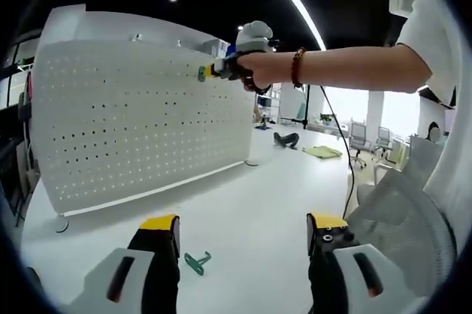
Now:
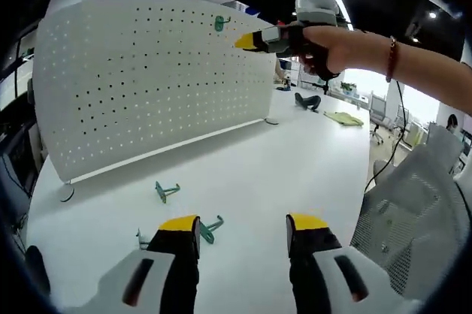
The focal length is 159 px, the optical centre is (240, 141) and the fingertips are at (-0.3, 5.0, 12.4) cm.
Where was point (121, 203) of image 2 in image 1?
[114, 239]
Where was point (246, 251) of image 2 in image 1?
[233, 281]
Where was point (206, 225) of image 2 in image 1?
[196, 260]
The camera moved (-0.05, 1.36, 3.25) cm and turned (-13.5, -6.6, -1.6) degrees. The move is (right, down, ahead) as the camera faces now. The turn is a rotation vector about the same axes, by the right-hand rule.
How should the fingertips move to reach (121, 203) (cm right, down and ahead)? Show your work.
Match in image 1: (114, 239)
Lens distortion: too large to triangulate
Estimated depth: about 20.4 cm
Right of the camera: about -20.7 cm
Down from the camera: about 10.7 cm
From the fingertips = (right, down, depth) - fingertips = (-20.7, 10.7, 20.4) - (-0.3, 5.0, 12.4) = (-20.4, 5.7, 8.0) cm
Would closing now pinch that exact spot? no
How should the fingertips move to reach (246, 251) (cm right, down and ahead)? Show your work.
Match in image 1: (233, 281)
Lens distortion: too large to triangulate
Estimated depth: about 17.3 cm
Right of the camera: about 0.8 cm
Down from the camera: about 14.4 cm
From the fingertips = (right, down, depth) - fingertips = (0.8, 14.4, 17.3) - (-0.3, 5.0, 12.4) = (1.1, 9.4, 4.9) cm
Would closing now pinch that exact spot? no
